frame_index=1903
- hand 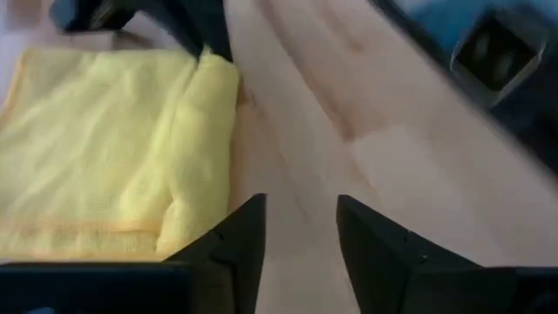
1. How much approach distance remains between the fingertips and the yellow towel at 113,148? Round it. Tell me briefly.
Looks like 7 cm.
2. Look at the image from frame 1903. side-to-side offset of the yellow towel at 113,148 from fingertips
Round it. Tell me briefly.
That's 12 cm left.
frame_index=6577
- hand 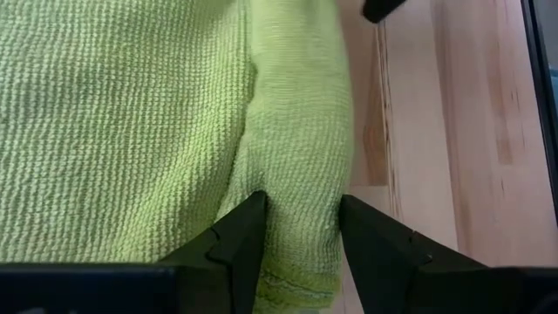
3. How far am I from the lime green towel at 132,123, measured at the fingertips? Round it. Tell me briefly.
7 cm, roughly.
